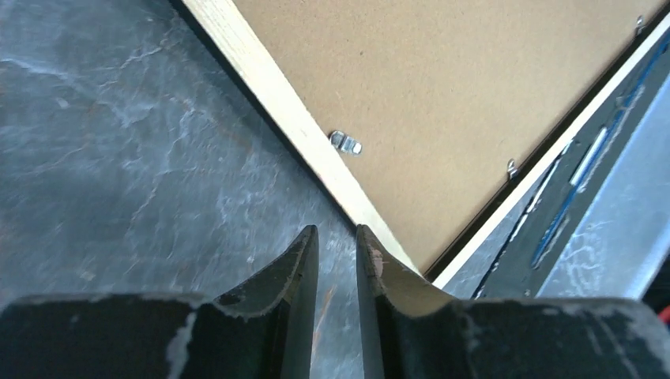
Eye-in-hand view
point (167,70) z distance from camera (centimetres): 14
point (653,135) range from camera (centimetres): 43
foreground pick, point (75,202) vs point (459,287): point (75,202)
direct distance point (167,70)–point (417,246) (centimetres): 18
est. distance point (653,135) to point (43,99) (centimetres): 59
